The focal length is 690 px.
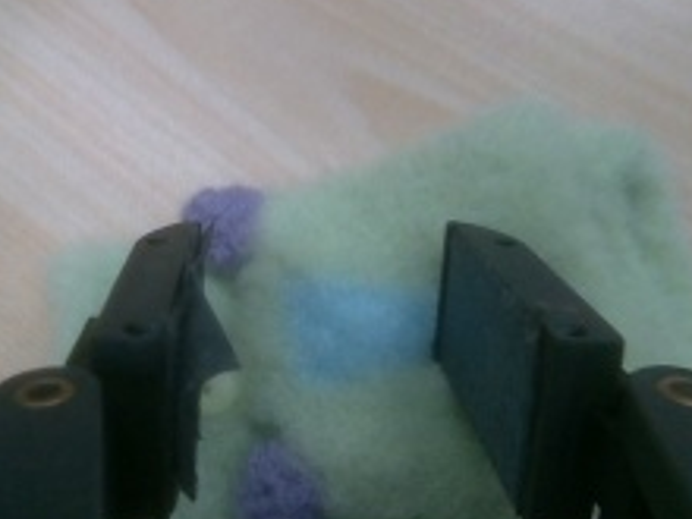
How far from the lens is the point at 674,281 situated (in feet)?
0.428

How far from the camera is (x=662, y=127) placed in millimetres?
148

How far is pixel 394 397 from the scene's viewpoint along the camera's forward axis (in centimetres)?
10.0

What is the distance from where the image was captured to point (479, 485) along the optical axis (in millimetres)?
97

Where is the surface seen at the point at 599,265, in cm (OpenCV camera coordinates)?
(4.1, 0.1, 11.7)

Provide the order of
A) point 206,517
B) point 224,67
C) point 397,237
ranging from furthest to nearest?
point 224,67 → point 397,237 → point 206,517

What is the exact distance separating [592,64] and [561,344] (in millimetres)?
99

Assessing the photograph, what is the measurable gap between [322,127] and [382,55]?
0.022 metres

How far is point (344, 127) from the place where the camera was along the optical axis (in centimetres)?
14.3

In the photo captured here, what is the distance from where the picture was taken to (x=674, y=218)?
0.461 ft

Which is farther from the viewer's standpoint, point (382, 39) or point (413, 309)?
point (382, 39)

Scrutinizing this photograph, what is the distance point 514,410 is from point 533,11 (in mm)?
107

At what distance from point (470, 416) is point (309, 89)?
0.270 ft

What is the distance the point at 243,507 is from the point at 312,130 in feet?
0.258

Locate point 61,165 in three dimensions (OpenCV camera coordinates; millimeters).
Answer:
(-60, -20, 136)

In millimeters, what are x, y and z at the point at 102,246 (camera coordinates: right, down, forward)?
(-49, -2, 132)

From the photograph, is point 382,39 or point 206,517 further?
point 382,39

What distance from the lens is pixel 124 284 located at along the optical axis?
0.079 meters

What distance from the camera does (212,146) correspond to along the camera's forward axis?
0.459 feet

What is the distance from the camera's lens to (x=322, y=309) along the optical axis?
104 millimetres

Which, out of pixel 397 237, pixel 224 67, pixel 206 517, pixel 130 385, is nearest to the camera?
pixel 130 385

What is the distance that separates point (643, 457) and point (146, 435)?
0.152 feet

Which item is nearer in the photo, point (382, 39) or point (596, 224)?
point (596, 224)
